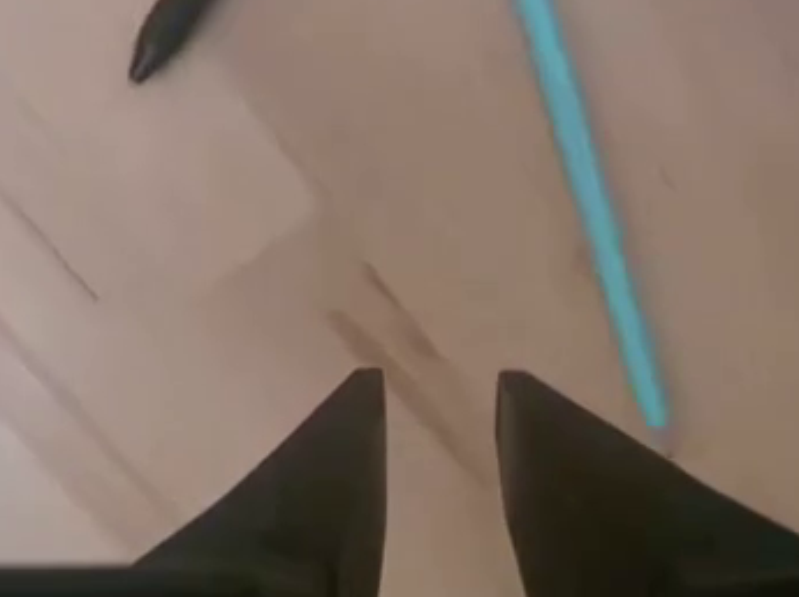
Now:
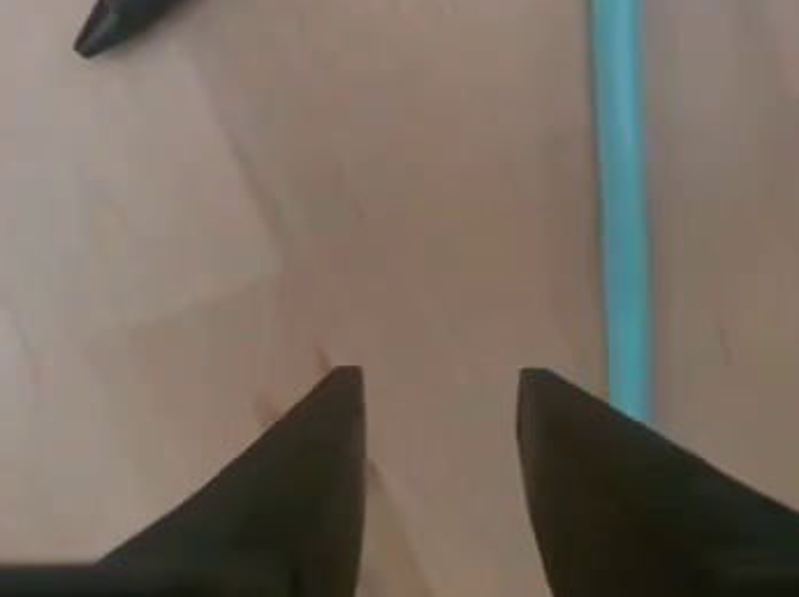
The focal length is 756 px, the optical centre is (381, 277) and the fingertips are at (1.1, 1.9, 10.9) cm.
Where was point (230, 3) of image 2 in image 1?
[236, 14]
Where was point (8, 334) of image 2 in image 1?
[124, 308]
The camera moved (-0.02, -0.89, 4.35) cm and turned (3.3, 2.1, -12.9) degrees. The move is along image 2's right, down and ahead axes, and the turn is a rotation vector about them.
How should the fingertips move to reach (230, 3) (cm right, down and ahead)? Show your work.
In image 1: (236, 14)
Lens distortion: small
Corrected for the turn = (236, 14) rotated by (-3.3, -2.1, 12.9) degrees = (267, 32)
Shift in x = 267 - 230 = 37 px
Pixels from centre = 267 - 381 = -114 px
Depth = (focal length × move right - pixels from centre × move ahead) / shift = (756 × (-0.02) - (-114) × 4.35) / 37 = (-15.12 - (-495.9)) / 37 = 480.78 / 37 = 13.0 cm
Right of the camera = (x - centre x) × depth / focal length = (230 - 381) × 13.0 / 756 = -2.6 cm
Down from the camera = (y - centre y) × depth / focal length = (3 - 277) × 13.0 / 756 = -4.7 cm
Offset = (right, down, depth) - fingertips = (-2.6, -4.7, 13.0) - (1.1, 1.9, 10.9) = (-3.7, -6.6, 2.1) cm
Between the fingers? no
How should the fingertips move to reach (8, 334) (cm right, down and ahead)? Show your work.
In image 1: (124, 308)
Lens distortion: small
Corrected for the turn = (124, 308) rotated by (-3.3, -2.1, 12.9) degrees = (87, 290)
Shift in x = 87 - 8 = 79 px
Pixels from centre = 87 - 381 = -294 px
Depth = (focal length × move right - pixels from centre × move ahead) / shift = (756 × (-0.02) - (-294) × 4.35) / 79 = (-15.12 - (-1278.9)) / 79 = 1263.78 / 79 = 16.0 cm
Right of the camera = (x - centre x) × depth / focal length = (8 - 381) × 16.0 / 756 = -7.9 cm
Down from the camera = (y - centre y) × depth / focal length = (334 - 277) × 16.0 / 756 = 1.2 cm
Offset = (right, down, depth) - fingertips = (-7.9, 1.2, 16.0) - (1.1, 1.9, 10.9) = (-9.0, -0.7, 5.1) cm
Between the fingers? no
